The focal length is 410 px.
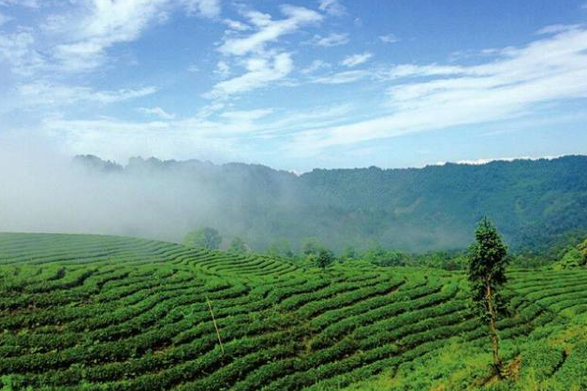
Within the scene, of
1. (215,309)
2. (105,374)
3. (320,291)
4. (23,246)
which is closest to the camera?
(105,374)

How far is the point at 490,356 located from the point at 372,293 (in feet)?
57.3

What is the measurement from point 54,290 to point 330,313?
1105 inches

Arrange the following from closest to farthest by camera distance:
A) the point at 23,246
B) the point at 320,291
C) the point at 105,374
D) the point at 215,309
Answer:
the point at 105,374 → the point at 215,309 → the point at 320,291 → the point at 23,246

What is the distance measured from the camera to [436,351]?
38.3 m

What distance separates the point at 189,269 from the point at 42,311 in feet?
69.7

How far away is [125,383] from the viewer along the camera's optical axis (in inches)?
1153

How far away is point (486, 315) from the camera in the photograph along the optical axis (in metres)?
29.9

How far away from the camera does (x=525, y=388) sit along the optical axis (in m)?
19.6

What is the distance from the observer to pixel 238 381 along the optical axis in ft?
107

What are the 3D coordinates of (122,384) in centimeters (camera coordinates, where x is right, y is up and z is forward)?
(-1228, -1358, 2916)

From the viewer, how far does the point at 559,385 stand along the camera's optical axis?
63.8 feet

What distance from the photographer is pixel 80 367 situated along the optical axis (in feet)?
98.9

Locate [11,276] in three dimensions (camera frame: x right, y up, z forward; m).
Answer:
(-28.85, -8.29, 41.66)

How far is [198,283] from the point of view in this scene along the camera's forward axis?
157ft

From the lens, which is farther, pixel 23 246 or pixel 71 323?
pixel 23 246

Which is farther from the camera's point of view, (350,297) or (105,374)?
(350,297)

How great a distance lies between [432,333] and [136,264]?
4052cm

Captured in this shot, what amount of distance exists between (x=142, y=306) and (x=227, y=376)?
41.2 feet

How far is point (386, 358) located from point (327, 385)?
7.34 metres

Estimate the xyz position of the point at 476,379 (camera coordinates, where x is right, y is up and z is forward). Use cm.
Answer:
(1284, -1294, 2862)

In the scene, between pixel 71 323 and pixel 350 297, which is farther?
pixel 350 297

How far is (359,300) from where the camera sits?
4844 centimetres
